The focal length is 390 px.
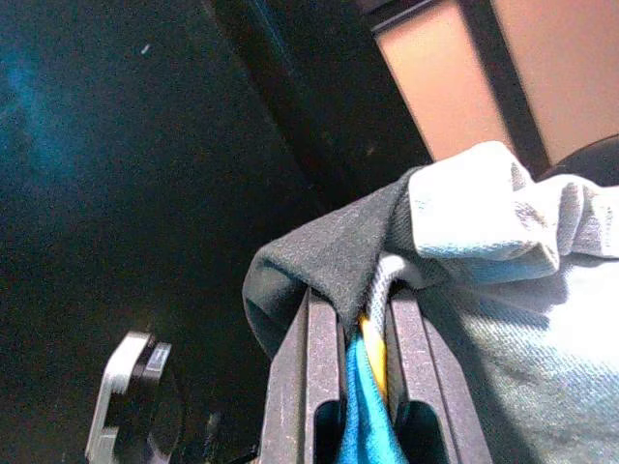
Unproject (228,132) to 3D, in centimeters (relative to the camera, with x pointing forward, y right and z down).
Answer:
(34.5, -7.0, -8.2)

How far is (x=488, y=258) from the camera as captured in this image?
88mm

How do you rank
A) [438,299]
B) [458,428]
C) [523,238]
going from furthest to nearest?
[438,299], [523,238], [458,428]

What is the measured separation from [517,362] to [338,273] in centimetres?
5.5

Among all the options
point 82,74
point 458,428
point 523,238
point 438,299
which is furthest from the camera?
point 82,74

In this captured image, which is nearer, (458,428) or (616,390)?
(458,428)

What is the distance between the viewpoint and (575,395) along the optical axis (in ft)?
0.315

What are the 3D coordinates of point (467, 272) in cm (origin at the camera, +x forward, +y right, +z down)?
(9.7, 4.0, 1.2)

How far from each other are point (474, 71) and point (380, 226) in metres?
0.798

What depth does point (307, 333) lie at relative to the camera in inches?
3.09

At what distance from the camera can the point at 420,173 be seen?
9.9 centimetres

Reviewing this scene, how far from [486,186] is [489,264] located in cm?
1.9

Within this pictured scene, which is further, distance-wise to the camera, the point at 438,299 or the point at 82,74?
the point at 82,74

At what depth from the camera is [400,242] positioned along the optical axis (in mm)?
96

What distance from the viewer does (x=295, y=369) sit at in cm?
7.2

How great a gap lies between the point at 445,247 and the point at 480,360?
1.46 inches

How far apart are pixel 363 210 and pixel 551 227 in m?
0.046

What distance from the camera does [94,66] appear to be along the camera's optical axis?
12.34 inches

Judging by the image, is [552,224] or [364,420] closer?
[364,420]

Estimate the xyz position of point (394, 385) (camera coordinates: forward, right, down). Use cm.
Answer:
(7.4, 1.6, 3.0)

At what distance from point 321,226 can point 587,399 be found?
7.8 centimetres

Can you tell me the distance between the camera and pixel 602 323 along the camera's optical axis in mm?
99

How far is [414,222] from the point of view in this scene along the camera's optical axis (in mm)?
93
